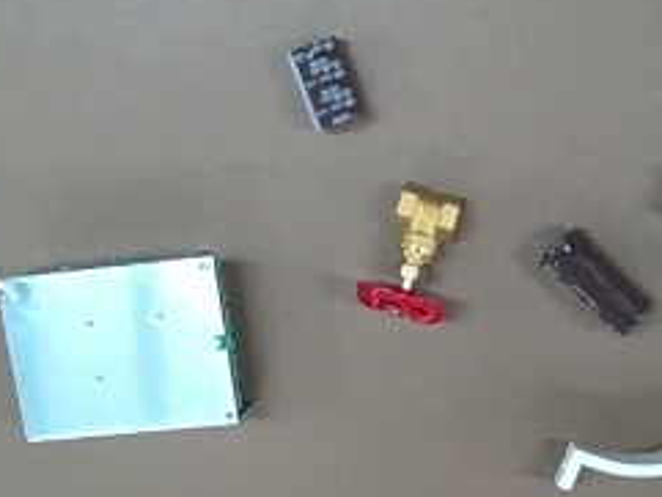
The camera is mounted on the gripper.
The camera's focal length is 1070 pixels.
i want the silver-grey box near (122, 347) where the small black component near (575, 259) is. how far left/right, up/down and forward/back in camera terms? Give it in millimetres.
257 millimetres to the right / 50 millimetres up / 16 millimetres back
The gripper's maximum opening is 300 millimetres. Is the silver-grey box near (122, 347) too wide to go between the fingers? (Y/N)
N
